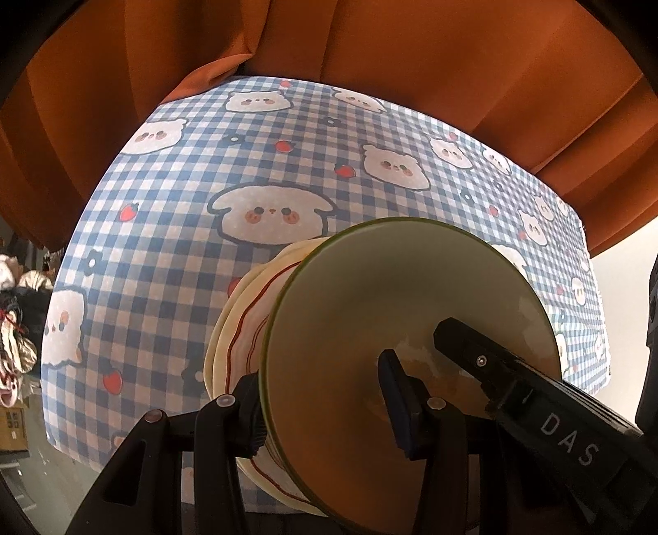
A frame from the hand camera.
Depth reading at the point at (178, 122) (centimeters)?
24.5 centimetres, roughly.
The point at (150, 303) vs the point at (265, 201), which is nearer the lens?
It looks like the point at (150, 303) is nearer.
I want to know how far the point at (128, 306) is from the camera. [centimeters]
About 16.3 centimetres from the camera.
